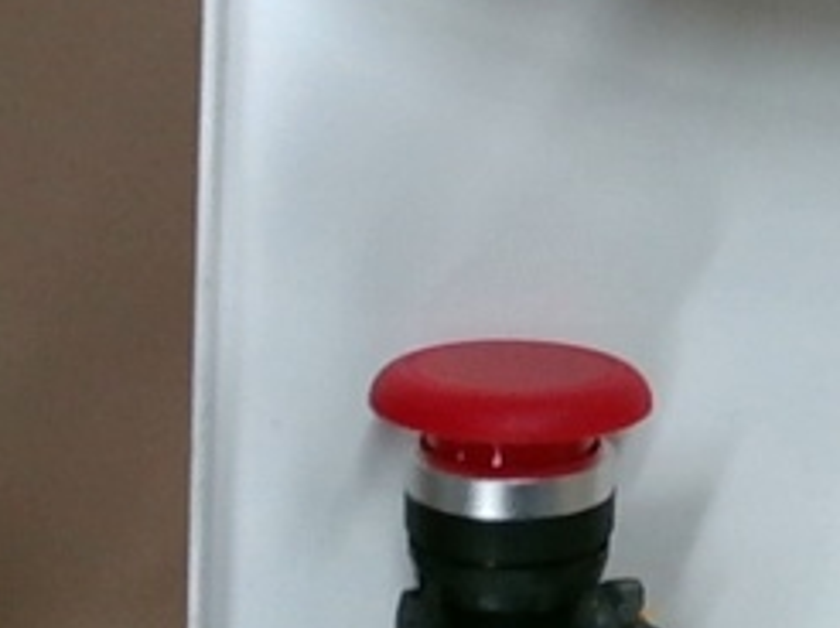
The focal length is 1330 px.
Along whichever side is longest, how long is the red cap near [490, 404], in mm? 41 mm
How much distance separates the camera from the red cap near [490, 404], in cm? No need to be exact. 19 cm
